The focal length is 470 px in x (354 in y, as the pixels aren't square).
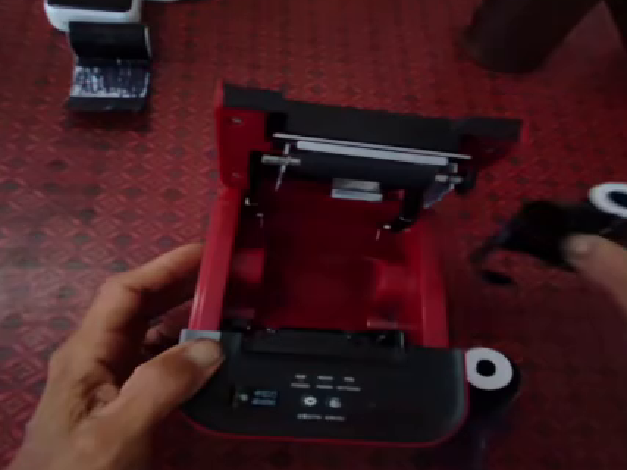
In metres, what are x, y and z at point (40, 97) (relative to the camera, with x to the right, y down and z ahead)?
(-0.209, -0.137, 0.363)

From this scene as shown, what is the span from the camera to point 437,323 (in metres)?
0.23

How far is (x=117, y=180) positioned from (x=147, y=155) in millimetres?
35

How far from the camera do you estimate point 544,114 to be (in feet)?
1.47

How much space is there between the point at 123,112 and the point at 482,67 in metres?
0.33

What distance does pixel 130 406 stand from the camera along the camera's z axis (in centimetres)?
15.2

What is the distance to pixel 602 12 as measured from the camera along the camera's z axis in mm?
561

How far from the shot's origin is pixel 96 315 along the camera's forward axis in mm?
197

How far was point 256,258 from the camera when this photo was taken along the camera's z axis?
23.9 cm

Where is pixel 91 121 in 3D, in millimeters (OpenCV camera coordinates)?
(-169, -113, 360)

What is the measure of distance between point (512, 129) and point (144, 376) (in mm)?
187

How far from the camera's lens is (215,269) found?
21.8 cm

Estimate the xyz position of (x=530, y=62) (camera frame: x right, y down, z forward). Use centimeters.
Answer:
(19.9, -20.9, 46.9)

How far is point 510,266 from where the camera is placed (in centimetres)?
35.9

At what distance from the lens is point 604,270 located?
0.744ft

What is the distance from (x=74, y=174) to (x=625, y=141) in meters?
0.48
